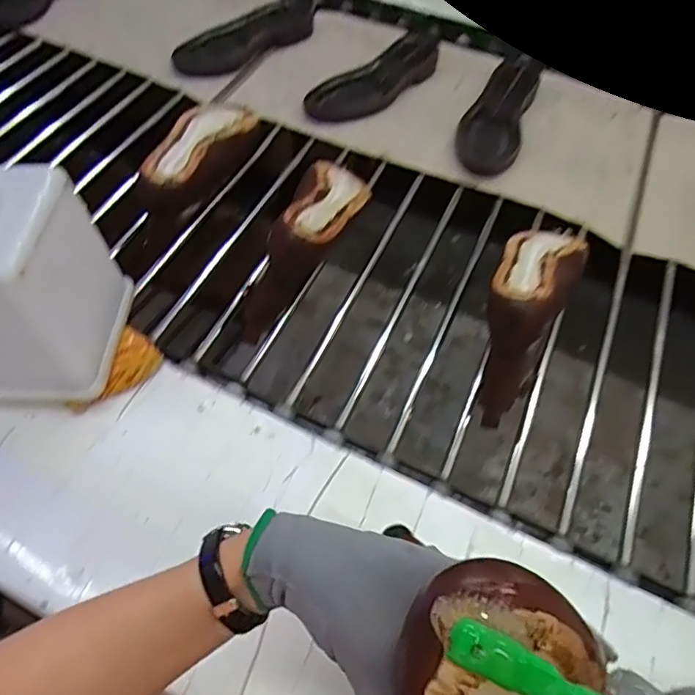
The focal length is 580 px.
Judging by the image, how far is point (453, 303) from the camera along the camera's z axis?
0.704m

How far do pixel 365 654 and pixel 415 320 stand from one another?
0.671 meters

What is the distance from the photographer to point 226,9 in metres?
1.145

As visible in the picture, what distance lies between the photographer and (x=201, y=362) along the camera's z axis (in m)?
0.631

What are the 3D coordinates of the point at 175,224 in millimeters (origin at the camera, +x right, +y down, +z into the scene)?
(-223, -159, 750)

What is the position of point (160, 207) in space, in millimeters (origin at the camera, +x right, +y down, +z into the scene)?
(-241, -181, 748)

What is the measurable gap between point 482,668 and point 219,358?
1.611 ft

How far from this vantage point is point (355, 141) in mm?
875

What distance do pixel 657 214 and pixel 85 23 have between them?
103.3 centimetres

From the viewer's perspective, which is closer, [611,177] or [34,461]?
[34,461]

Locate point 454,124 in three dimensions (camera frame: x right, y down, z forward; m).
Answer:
(0.171, -0.354, 0.920)

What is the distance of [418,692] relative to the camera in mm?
219

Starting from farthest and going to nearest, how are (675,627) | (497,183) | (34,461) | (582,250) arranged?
(497,183), (582,250), (34,461), (675,627)

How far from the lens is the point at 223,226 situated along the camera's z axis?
75.6 centimetres

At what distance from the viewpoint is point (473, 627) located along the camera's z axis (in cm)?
19.2

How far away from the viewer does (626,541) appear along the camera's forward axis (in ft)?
1.809

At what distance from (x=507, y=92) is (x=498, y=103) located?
2.4 cm

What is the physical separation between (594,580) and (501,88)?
753 millimetres

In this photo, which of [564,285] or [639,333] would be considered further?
[639,333]

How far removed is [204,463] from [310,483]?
99mm

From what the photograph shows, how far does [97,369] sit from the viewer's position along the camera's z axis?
0.531 m

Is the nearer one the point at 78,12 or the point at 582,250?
the point at 582,250

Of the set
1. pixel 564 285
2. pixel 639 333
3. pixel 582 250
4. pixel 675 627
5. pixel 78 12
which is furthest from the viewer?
pixel 78 12
